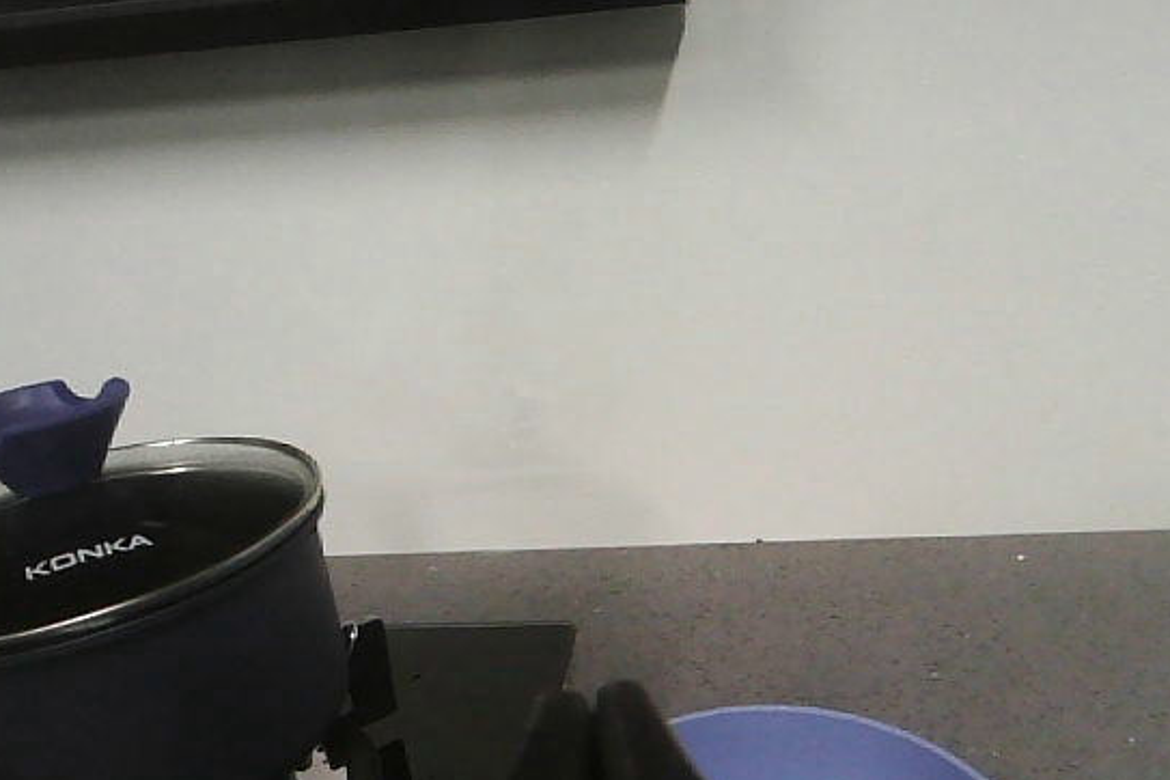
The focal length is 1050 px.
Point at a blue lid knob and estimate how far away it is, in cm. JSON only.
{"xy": [39, 436], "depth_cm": 35.6}
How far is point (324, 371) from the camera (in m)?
0.641
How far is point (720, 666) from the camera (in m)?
0.530
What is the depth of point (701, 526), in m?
0.663
